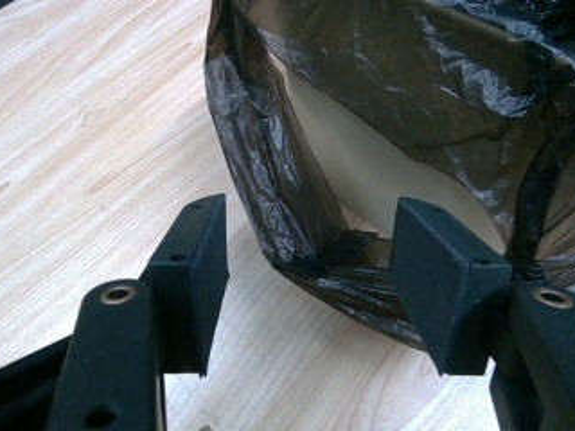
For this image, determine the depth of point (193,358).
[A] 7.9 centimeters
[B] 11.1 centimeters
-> A
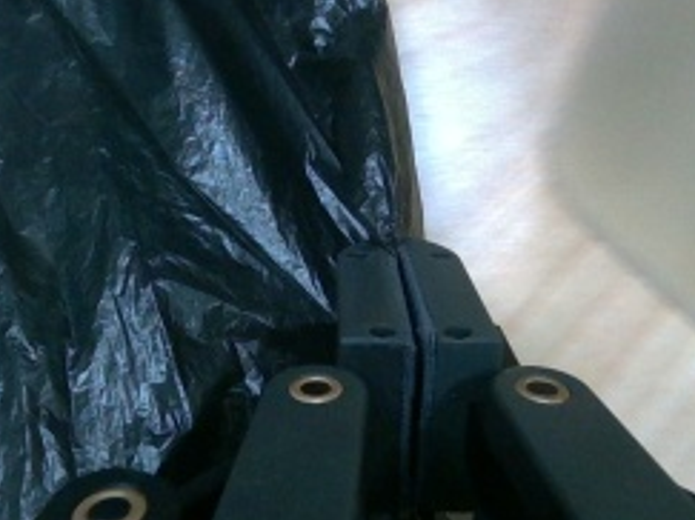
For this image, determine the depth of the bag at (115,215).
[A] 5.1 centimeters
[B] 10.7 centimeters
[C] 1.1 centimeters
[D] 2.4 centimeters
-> B
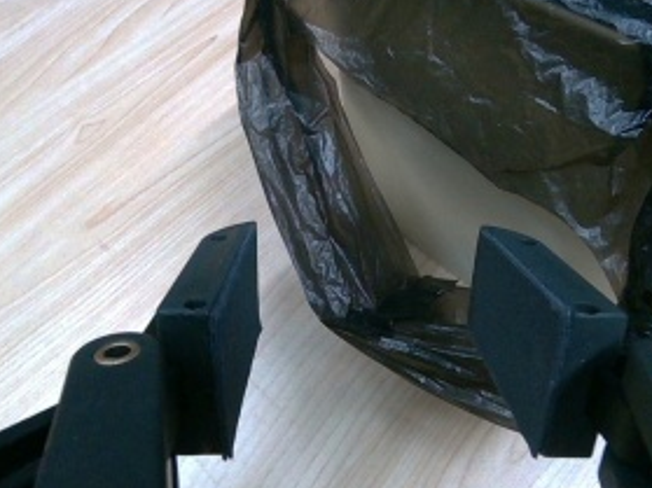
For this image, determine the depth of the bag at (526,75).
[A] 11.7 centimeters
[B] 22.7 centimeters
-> A
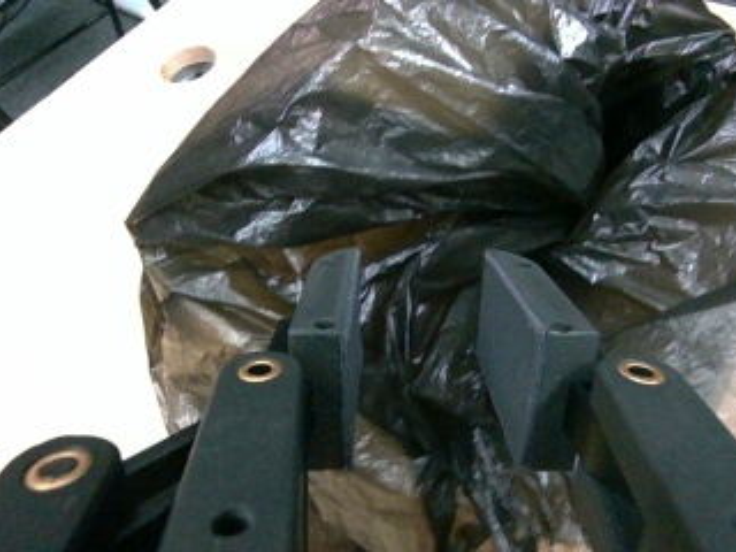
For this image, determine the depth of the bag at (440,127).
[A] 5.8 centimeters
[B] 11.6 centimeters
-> B
